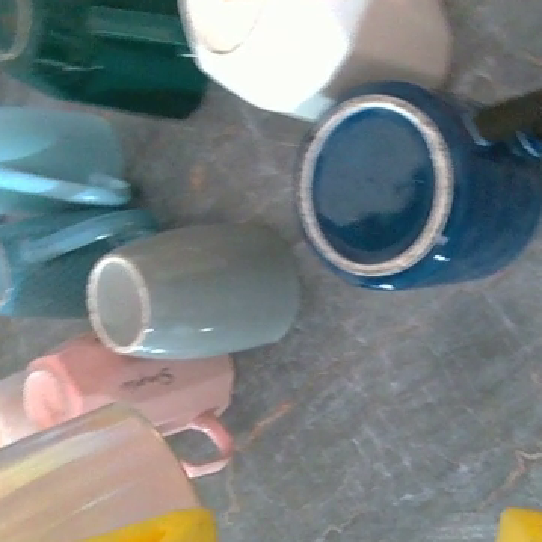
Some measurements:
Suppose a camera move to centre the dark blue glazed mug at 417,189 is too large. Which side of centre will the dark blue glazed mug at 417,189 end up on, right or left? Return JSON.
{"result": "left"}
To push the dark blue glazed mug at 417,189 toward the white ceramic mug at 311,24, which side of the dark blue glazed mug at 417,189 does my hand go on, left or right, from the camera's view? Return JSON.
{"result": "right"}
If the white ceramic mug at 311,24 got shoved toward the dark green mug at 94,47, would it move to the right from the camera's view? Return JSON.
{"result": "no"}
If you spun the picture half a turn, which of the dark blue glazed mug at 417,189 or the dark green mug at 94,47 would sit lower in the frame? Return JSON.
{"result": "the dark green mug"}
